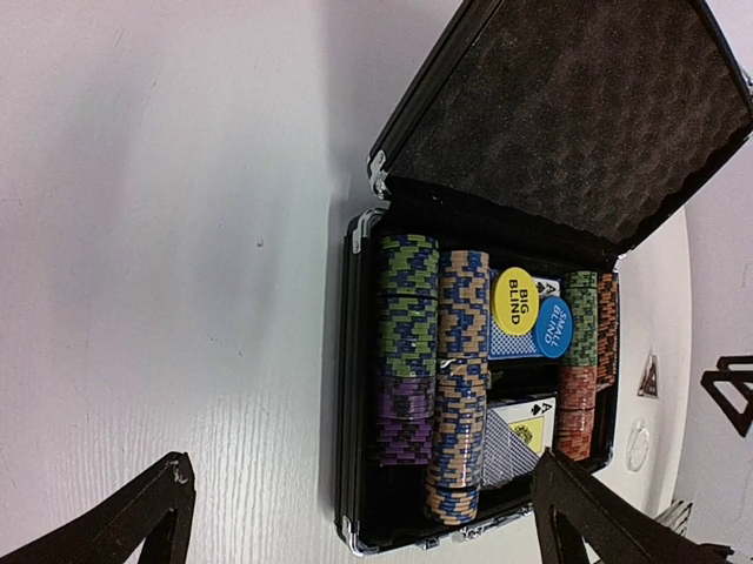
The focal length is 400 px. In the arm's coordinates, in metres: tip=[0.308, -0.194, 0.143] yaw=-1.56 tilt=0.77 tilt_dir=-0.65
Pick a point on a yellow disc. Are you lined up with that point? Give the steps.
Yellow disc: pixel (513, 300)
Going straight down, the gripper lands at: (238, 397)
Error right in the picture: about 0.184 m
Error up in the picture: about 0.061 m
Picture right, in the arm's axes = (cos(yaw), sin(yaw)) = (cos(-1.56), sin(-1.56)) = (0.011, -1.000)
Picture up, in the arm's axes = (-sin(yaw), cos(yaw)) = (1.000, 0.011)
Move = error right * picture right + error up * picture up = 0.184 * (0.011, -1.000) + 0.061 * (1.000, 0.011) = (0.063, -0.183) m
Target = tip + move = (0.308, -0.194) + (0.063, -0.183) = (0.371, -0.377) m
Distance to move = sqrt(0.063^2 + (-0.183)^2) = 0.194 m
Lined up (within 0.02 m)? 0.194 >= 0.02, so no
